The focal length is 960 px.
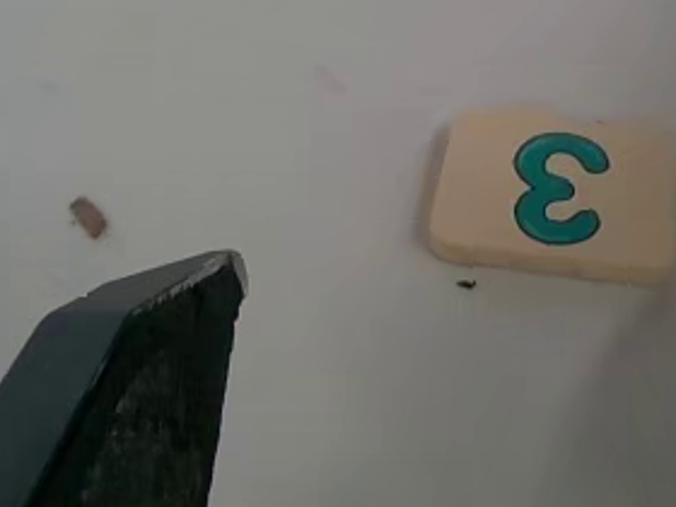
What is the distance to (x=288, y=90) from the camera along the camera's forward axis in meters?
0.160

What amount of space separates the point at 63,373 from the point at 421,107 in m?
0.095

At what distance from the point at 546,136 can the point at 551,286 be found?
26 millimetres

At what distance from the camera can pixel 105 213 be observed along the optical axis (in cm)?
14.8

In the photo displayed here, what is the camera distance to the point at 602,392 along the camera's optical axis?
123 millimetres

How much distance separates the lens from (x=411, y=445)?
0.122 m

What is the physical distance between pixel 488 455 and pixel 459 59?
7.1 cm

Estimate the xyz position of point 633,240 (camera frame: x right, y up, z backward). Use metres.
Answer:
(0.043, 0.002, -0.133)

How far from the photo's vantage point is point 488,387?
0.125 metres

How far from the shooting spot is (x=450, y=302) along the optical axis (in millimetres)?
133

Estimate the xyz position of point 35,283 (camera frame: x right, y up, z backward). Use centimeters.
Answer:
(-4.2, -0.4, -14.2)

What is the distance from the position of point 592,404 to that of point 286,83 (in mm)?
74

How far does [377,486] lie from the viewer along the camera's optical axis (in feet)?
0.389

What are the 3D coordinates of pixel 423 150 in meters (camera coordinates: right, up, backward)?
(0.014, 0.016, -0.150)

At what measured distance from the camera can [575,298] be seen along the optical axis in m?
0.132

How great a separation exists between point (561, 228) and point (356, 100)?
43 millimetres

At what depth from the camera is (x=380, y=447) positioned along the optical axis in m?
0.122

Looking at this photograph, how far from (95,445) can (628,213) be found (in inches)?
3.57
